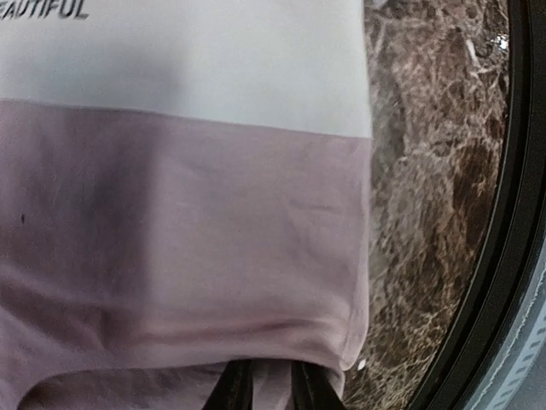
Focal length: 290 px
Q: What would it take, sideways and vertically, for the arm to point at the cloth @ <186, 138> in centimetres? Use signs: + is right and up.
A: (-2.4, 7.3)
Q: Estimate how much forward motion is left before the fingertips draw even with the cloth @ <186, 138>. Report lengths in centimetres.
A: 1.5
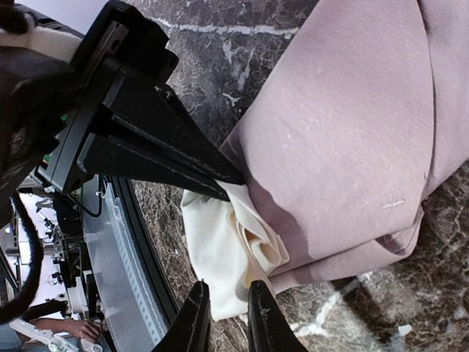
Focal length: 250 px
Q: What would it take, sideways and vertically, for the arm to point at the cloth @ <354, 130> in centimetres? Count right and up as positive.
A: (4.7, 6.6)
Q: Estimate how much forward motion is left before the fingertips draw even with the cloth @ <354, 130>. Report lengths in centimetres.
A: 2.2
